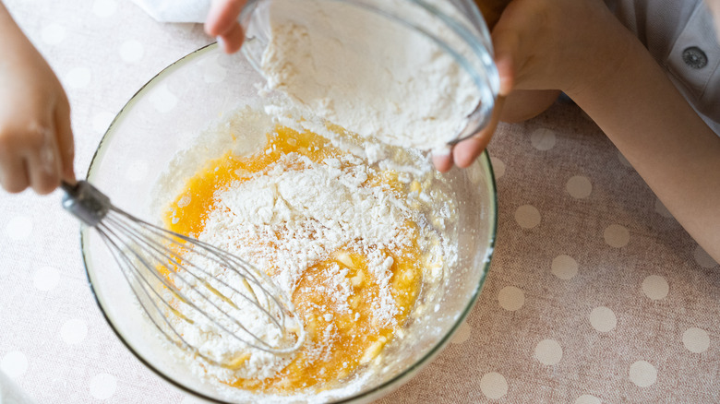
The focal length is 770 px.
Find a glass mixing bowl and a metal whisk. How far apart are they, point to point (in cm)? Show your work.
Glass mixing bowl: at (174, 133), depth ≈ 50.3 cm
Metal whisk: at (189, 280), depth ≈ 48.3 cm
Gap across the image ≈ 9.6 cm
Depth gap = 50.3 − 48.3 = 2.0 cm
Total distance = √(gap across the image² + depth gap²) = √(9.6² + 2.0²) = 9.8 cm
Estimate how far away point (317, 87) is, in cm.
43.3
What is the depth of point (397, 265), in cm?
49.8
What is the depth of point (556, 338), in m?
0.502
